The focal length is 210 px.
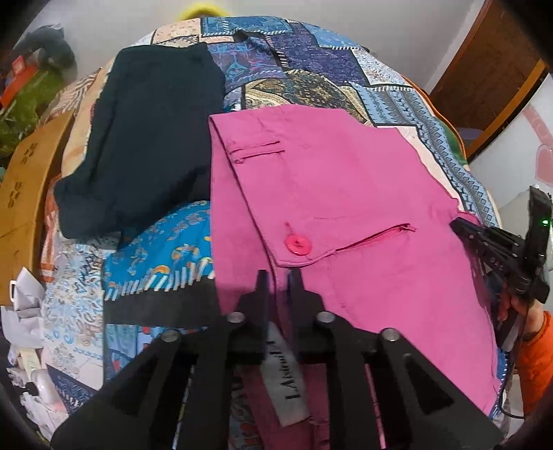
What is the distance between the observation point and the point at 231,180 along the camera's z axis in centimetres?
16.0

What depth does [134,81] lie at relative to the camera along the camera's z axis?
21.6 cm

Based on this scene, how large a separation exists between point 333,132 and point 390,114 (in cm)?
23.4

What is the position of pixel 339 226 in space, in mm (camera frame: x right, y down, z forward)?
(44, 2, 147)

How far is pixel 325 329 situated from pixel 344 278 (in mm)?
57

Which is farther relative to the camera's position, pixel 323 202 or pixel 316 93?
pixel 316 93

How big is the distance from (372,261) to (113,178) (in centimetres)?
27.8

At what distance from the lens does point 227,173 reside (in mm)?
165

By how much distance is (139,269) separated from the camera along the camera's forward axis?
0.524ft

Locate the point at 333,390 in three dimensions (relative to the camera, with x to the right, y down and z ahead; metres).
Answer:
(0.017, 0.050, 0.048)

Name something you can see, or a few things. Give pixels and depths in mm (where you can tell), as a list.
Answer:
- patchwork bedspread (310, 69)
- dark navy garment (148, 138): 203 mm
- pink button (298, 244): 127 mm
- white label (287, 377): 79 mm

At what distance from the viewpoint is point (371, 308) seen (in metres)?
0.11

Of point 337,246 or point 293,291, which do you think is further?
point 337,246

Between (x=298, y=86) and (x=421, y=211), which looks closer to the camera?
(x=421, y=211)

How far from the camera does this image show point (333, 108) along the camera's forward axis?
252 mm

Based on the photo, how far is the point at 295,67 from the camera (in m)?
0.37

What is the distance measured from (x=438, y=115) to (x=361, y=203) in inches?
16.95

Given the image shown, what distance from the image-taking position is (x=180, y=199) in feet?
0.65
